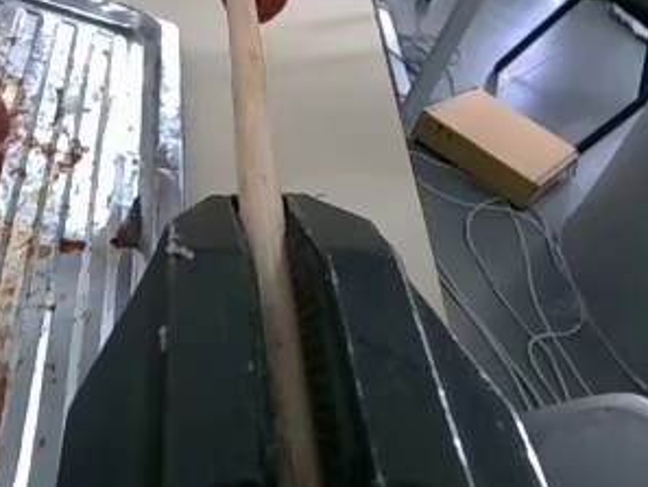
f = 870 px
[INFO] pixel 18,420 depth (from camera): 16 cm
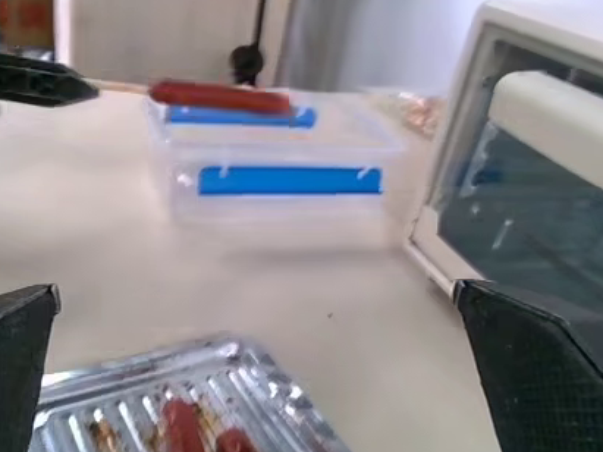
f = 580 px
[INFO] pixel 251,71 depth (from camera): 107 cm
